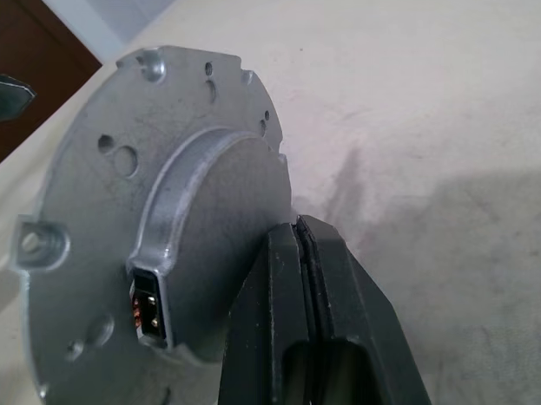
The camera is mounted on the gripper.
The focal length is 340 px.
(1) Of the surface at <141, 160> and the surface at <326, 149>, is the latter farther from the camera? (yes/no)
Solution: Yes
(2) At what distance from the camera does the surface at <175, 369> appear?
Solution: Approx. 0.081 meters
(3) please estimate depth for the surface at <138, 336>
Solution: Approx. 0.071 meters
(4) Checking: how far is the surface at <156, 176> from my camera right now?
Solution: Approx. 0.074 meters
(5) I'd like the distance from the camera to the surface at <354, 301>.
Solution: Approx. 0.062 meters
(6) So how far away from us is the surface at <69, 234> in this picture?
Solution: Approx. 0.060 meters
